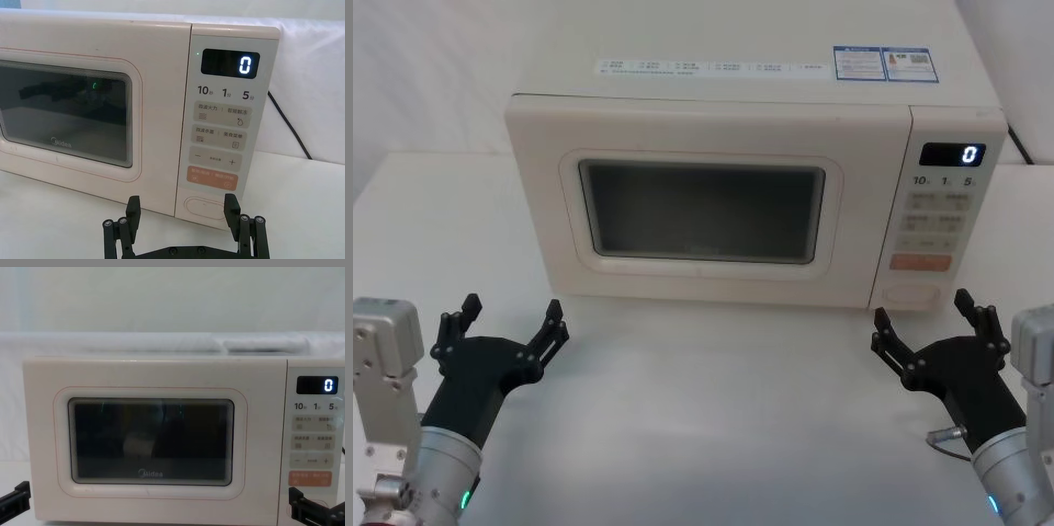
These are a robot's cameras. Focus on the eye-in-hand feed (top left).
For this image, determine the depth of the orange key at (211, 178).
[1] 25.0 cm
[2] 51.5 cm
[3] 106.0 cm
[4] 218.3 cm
[1]
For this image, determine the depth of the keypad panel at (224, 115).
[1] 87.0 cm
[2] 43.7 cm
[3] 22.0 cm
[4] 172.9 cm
[3]
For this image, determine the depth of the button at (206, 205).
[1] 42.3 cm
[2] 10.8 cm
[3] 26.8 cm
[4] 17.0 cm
[3]
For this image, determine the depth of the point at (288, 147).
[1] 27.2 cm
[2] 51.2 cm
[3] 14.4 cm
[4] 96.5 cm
[2]
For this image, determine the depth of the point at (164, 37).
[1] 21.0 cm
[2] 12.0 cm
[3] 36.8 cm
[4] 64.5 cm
[1]
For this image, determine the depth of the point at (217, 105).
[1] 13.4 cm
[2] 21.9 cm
[2]
